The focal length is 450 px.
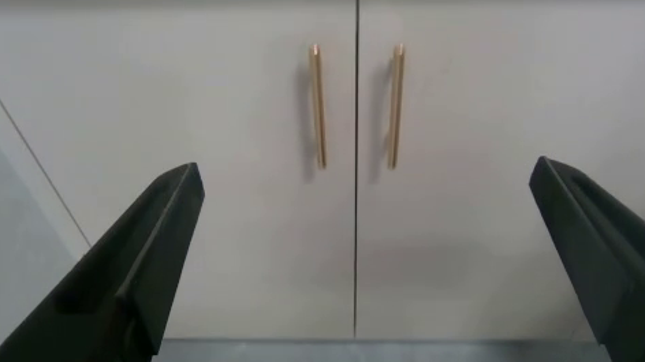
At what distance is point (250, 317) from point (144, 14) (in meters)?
0.532

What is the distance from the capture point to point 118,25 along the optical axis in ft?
1.318

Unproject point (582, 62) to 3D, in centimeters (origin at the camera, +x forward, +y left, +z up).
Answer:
(41.4, -24.7, 11.3)

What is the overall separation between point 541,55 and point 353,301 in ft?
1.553

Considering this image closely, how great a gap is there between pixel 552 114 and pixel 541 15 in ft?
0.371

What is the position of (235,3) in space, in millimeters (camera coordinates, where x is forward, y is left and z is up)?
(385, 74, 151)

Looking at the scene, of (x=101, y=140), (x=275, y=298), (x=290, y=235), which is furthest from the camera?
(x=275, y=298)

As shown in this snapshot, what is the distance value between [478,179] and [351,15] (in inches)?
9.78

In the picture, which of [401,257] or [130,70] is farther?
[401,257]

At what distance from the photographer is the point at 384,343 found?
0.874 meters

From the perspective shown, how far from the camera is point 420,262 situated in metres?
0.632

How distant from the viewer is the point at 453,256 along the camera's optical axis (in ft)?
2.033

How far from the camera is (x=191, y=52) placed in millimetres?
418

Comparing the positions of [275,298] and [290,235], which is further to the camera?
[275,298]

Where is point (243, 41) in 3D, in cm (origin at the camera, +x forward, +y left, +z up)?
(40.9, 7.1, 12.6)

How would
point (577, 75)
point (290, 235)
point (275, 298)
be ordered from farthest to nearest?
point (275, 298) → point (290, 235) → point (577, 75)

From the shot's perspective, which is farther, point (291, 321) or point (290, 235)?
point (291, 321)

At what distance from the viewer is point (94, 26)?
40.4 cm

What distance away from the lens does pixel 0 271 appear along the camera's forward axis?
1.735 feet

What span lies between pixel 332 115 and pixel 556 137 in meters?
0.245

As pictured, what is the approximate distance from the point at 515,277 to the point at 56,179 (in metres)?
0.641

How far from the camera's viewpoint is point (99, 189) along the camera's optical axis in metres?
0.559

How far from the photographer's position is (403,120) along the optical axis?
46.4cm
